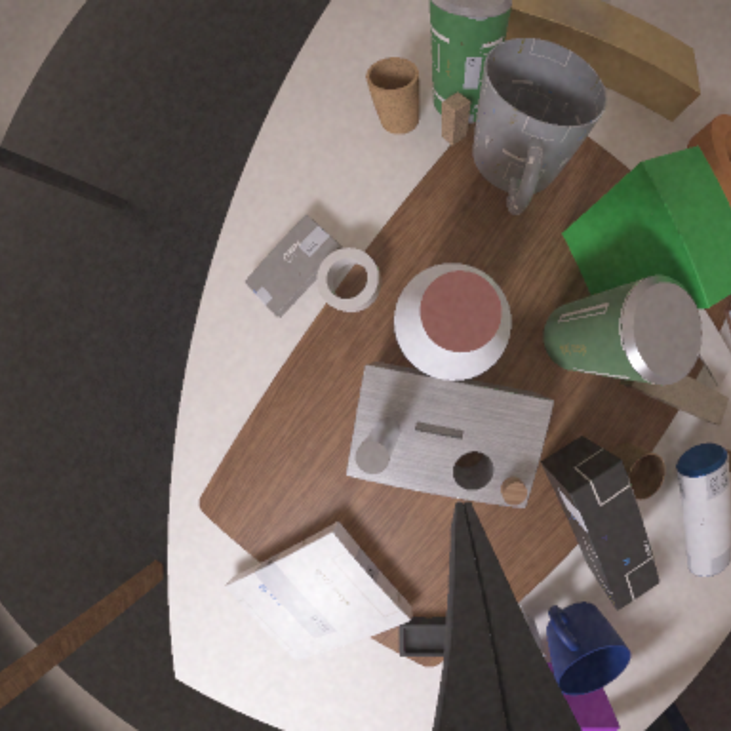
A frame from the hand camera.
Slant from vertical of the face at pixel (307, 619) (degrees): 90 degrees
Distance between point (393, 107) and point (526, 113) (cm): 11.6 centimeters
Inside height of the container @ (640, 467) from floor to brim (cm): 3.8 centimeters
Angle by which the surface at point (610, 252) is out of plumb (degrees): 0 degrees
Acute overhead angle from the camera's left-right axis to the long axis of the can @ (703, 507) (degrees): 65 degrees
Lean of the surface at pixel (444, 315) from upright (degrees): 90 degrees
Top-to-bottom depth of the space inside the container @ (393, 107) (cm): 6.1 centimeters
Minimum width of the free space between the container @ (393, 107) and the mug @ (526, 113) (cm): 4.9 centimeters
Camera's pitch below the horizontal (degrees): 79 degrees
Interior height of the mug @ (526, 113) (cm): 10.4 centimeters
